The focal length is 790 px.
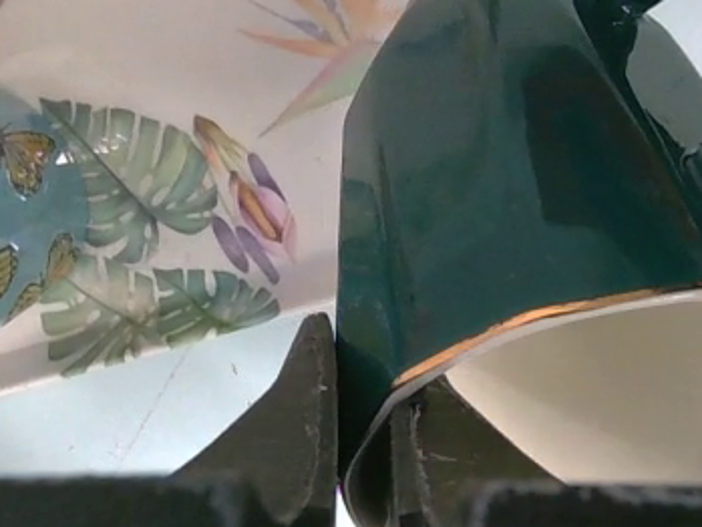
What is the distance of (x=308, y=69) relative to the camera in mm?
265

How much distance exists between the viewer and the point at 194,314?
0.938ft

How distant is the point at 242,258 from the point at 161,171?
0.042 meters

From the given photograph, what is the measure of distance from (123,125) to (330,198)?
0.252 feet

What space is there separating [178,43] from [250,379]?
125 mm

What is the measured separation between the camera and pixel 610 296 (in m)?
0.091

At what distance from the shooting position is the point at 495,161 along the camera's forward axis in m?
0.114

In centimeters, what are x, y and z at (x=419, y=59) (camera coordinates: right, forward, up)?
(1.3, 14.3, 3.7)

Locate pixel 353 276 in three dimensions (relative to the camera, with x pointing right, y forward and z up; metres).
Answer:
(0.000, 0.125, -0.002)

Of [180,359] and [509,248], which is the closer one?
[509,248]

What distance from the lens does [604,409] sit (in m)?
0.155

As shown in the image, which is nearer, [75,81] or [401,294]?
[401,294]

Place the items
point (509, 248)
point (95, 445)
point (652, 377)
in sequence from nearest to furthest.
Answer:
point (509, 248) → point (652, 377) → point (95, 445)

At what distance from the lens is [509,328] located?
0.093m

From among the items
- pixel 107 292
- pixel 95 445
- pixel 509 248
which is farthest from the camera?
pixel 95 445

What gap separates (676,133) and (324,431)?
0.069 metres

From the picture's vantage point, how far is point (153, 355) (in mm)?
281

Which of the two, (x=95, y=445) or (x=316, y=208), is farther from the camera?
(x=95, y=445)

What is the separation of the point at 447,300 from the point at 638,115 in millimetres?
43

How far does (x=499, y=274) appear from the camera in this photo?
10.0 cm

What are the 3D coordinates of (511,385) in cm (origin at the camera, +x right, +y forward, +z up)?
(3.3, 15.8, -2.5)

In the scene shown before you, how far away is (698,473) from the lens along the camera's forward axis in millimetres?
144

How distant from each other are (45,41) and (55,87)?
1.6 cm
